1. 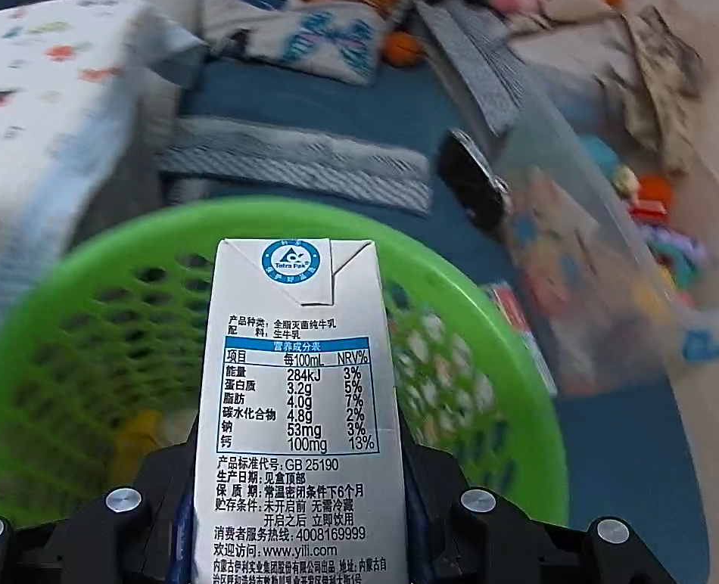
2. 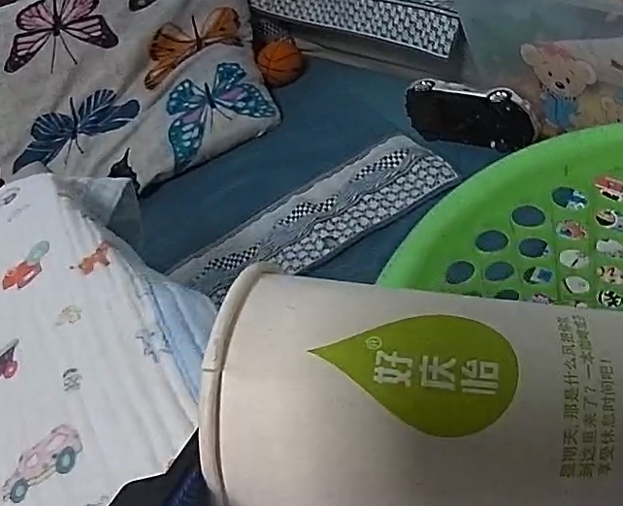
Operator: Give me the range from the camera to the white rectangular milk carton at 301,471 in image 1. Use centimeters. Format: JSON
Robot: {"value_cm": 8}
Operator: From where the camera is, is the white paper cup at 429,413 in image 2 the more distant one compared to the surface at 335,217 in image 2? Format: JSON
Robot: {"value": false}
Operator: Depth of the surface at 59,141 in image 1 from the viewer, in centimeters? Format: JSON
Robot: {"value_cm": 24}
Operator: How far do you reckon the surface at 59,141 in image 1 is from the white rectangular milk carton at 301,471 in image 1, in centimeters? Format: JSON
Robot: {"value_cm": 27}
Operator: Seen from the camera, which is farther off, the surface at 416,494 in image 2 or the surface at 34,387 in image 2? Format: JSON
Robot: {"value": "surface at 34,387 in image 2"}
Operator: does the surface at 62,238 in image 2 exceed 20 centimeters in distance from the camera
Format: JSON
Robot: {"value": true}
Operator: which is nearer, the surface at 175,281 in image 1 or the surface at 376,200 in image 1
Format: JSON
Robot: {"value": "surface at 175,281 in image 1"}
